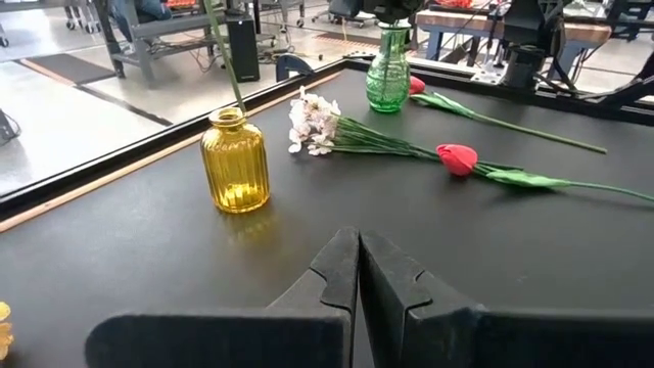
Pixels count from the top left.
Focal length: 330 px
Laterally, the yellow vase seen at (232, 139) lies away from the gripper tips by 10 cm to the left.
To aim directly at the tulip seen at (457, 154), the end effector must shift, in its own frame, down.
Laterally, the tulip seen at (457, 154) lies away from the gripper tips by 14 cm to the right.
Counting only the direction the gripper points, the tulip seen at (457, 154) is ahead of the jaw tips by 29 cm.
